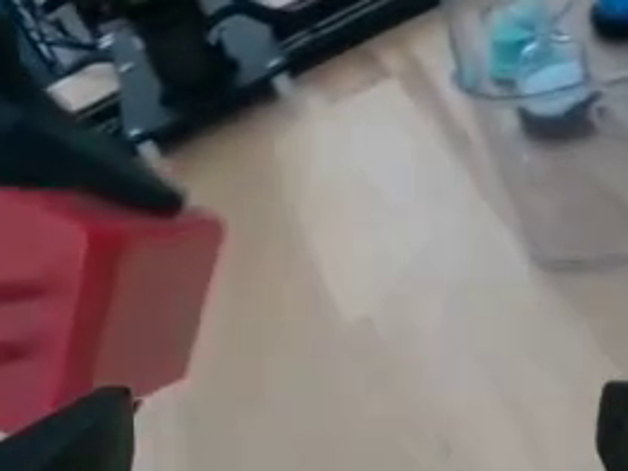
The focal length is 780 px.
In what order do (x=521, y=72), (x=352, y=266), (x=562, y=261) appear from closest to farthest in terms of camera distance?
1. (x=562, y=261)
2. (x=352, y=266)
3. (x=521, y=72)

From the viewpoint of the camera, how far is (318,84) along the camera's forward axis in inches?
21.86

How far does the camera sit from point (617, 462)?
4.05 inches

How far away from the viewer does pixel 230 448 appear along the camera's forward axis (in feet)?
1.166

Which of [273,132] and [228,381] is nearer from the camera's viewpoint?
[228,381]

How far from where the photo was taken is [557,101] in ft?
1.425

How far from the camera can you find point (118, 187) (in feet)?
0.557

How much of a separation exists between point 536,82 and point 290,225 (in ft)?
0.535

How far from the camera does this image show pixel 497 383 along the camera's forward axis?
12.96 inches

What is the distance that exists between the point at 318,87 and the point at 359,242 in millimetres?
171

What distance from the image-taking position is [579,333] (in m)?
0.333

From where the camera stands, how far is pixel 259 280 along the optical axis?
1.418 feet

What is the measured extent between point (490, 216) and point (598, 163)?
0.060 meters

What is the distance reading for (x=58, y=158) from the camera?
0.170 m

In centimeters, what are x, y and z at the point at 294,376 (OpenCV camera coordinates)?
(-0.9, 6.8, 37.3)

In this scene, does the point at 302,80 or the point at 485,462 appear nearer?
the point at 485,462

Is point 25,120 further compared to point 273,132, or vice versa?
point 273,132

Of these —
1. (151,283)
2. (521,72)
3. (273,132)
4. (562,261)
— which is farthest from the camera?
(273,132)

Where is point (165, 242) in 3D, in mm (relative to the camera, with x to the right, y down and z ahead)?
(-31, 2, 162)

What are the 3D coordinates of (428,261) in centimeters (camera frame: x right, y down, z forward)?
(5.8, 1.4, 39.5)

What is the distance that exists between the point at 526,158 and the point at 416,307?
0.110 m

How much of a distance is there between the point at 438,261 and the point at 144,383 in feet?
0.800

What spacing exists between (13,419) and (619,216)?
0.998 ft
